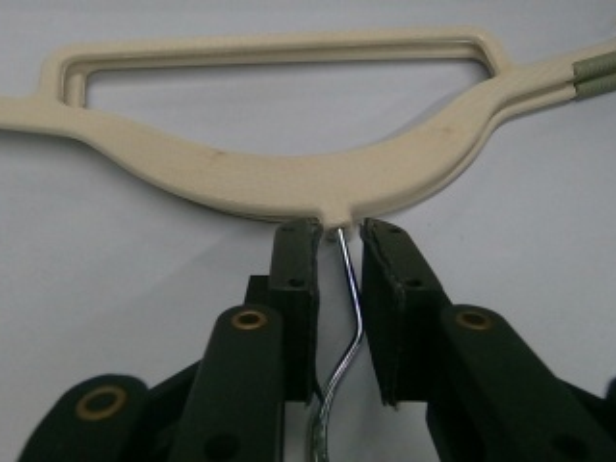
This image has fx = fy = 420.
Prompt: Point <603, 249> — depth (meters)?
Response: It's 0.128 m away.

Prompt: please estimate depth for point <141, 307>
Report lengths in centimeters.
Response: Depth: 10.3 cm.

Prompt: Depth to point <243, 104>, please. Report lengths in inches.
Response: I'd say 5.4 in.

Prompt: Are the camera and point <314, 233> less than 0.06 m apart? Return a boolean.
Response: False

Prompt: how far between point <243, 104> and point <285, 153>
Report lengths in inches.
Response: Somewhere around 0.9 in.

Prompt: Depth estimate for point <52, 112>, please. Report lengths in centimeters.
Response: I'd say 12.3 cm.

